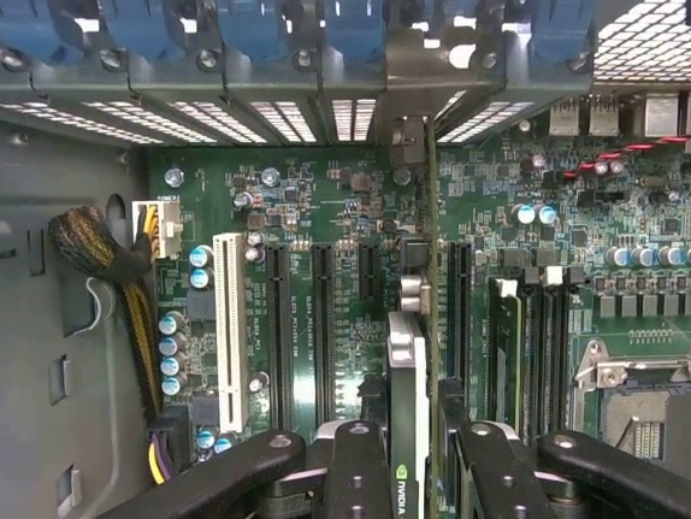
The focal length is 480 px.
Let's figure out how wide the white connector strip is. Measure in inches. 0.5
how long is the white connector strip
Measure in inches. 3.4
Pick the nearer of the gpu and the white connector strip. gpu
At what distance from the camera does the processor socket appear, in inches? 9.0
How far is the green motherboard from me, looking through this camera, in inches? 8.4
